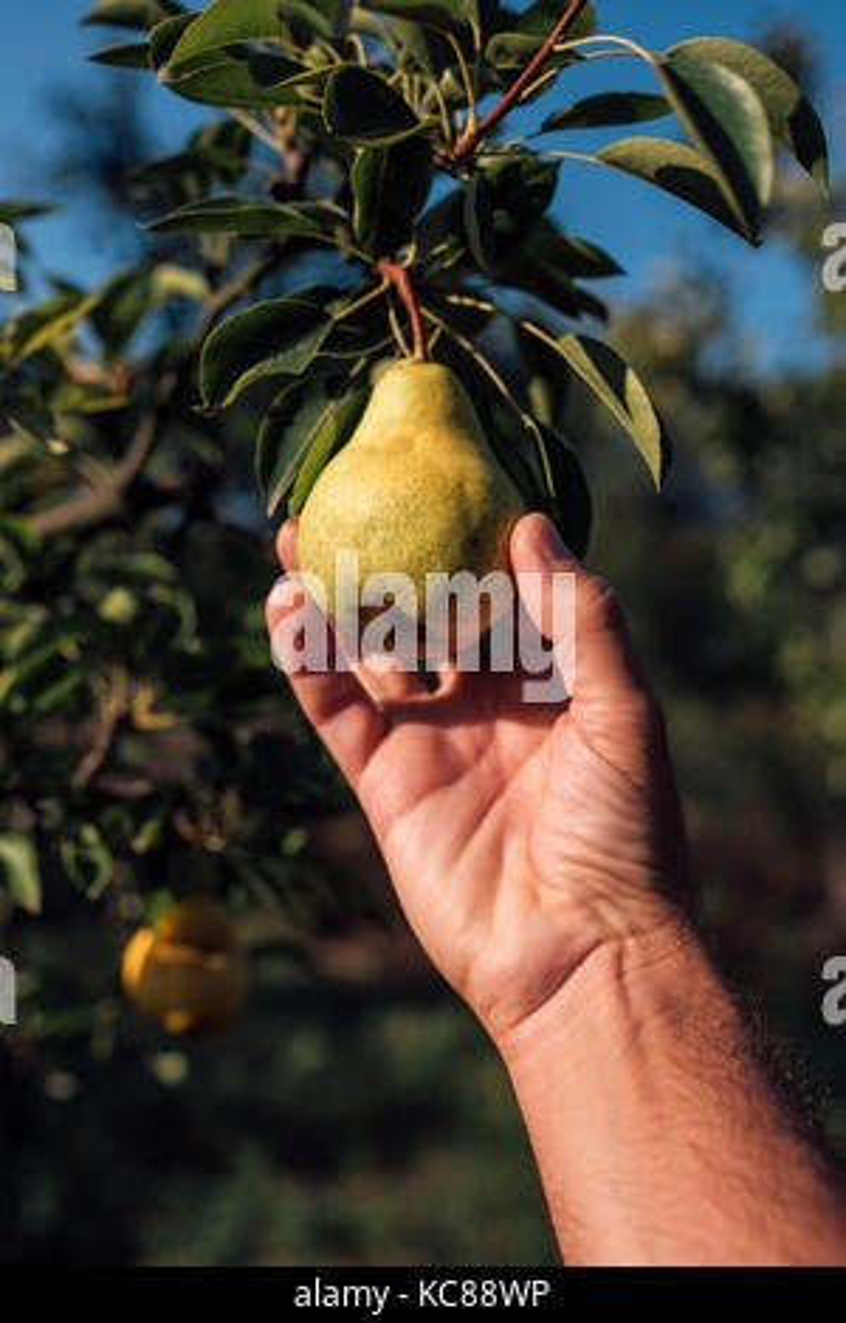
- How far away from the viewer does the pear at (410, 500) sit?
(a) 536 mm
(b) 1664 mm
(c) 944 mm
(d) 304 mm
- a
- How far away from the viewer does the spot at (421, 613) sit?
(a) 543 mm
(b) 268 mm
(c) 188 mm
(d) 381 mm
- a
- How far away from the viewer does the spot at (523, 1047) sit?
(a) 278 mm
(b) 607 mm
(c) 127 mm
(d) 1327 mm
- b
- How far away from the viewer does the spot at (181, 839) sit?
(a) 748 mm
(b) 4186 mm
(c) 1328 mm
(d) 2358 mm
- a
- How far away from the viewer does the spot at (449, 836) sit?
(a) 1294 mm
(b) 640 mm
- b
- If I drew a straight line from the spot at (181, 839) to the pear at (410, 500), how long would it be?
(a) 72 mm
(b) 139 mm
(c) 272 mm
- c
